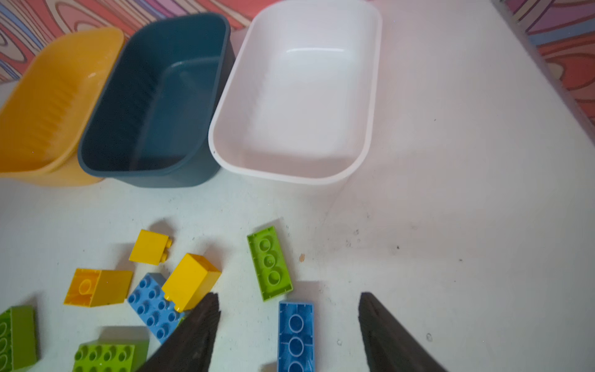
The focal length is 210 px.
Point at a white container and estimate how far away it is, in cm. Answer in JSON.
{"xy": [290, 130], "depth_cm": 27.8}
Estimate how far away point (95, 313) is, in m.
0.239
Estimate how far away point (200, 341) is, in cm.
7.4
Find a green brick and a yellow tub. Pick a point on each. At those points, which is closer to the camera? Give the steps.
Green brick: pixel (275, 284), depth ~ 20.6 cm
Yellow tub: pixel (46, 111), depth ~ 34.1 cm
Comparison: 20.6 < 34.1
Closer to the camera: green brick
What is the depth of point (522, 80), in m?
0.255
